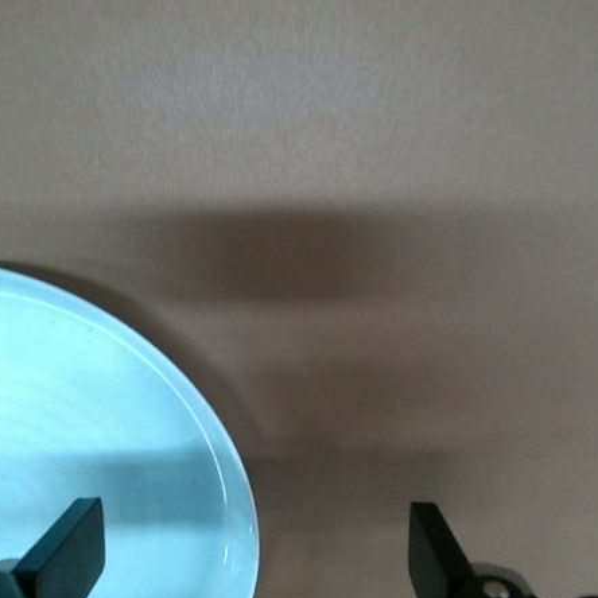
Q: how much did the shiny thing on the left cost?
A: i can't tell what it cost from a photo.
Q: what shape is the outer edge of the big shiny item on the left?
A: round, a curved arc
Q: Determine the lateral and vertical displacement of the end effector required to align it with the plate seen at x=24, y=446 in the gripper frame. Roughly is fine. Reply in plain English.
A: 8 cm left and 2 cm up in the end effector's frame.
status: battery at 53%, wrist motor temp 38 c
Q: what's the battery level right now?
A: 53%
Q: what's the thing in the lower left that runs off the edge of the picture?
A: a light blue plate
